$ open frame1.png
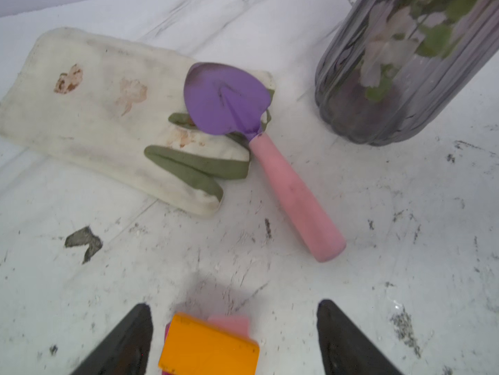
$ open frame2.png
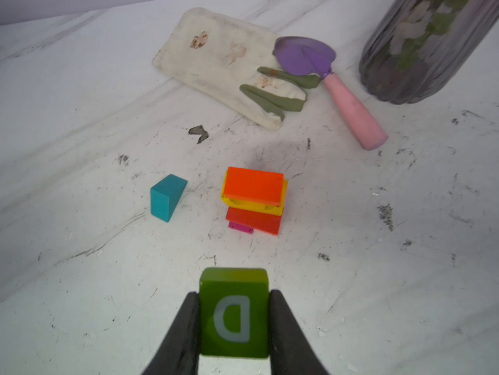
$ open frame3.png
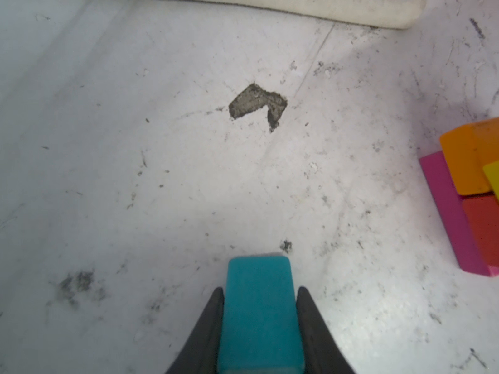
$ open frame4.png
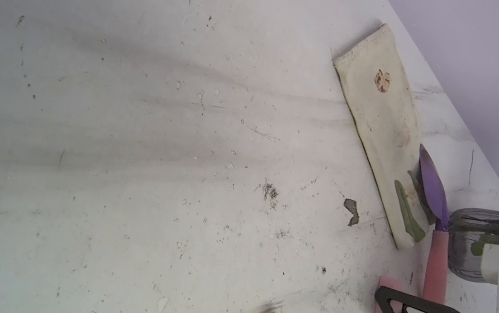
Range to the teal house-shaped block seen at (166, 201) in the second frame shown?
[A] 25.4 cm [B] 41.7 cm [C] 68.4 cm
[A]
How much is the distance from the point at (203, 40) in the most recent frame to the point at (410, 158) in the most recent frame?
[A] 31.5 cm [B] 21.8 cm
[A]
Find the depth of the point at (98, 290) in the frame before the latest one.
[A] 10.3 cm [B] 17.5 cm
[A]
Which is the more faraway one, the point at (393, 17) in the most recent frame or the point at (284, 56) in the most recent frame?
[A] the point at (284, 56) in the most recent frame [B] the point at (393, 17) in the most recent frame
[B]
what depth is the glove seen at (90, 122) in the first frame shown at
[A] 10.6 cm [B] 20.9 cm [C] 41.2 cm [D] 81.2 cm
[B]
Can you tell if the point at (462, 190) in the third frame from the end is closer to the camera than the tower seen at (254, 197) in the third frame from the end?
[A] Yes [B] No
[B]
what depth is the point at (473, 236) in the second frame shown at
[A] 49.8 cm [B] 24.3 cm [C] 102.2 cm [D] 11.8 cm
[B]
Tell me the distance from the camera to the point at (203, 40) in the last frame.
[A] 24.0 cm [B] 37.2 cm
[A]
